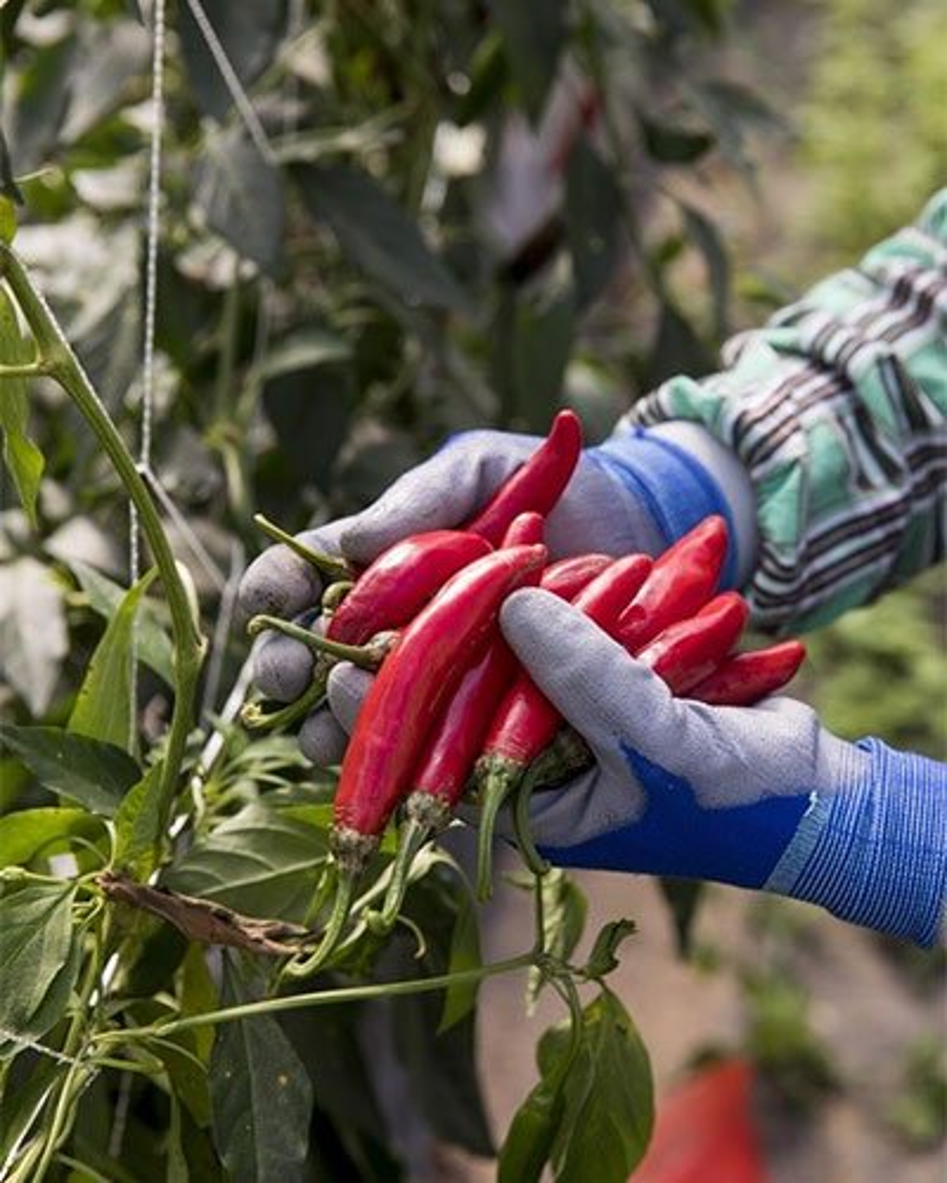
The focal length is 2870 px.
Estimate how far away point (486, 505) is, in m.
0.929
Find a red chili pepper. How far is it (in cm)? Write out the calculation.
Pixel: (410, 713)
Edge pixels: (287, 968), (495, 552)
Apparent span = sqrt((495 - 287)**2 + (968 - 552)**2) = 465 px
Physical span ~ 13.1 cm
Distance from the camera = focal length * physical span / apparent span = 2870 * 13.1 / 465 = 80.9 cm
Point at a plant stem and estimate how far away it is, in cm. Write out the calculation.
Pixel: (327, 997)
Edge pixels: (95, 1039), (531, 964)
Apparent span = sqrt((531 - 95)**2 + (1039 - 964)**2) = 442 px
Physical span ~ 12.5 cm
Distance from the camera = focal length * physical span / apparent span = 2870 * 12.5 / 442 = 81.2 cm
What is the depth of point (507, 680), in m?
0.833
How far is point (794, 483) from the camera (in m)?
1.069
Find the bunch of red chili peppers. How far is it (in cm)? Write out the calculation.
Pixel: (479, 677)
Edge pixels: (299, 966), (720, 521)
Apparent span = sqrt((720 - 299)**2 + (966 - 521)**2) = 613 px
Physical span ~ 17.7 cm
Distance from the camera = focal length * physical span / apparent span = 2870 * 17.7 / 613 = 82.9 cm
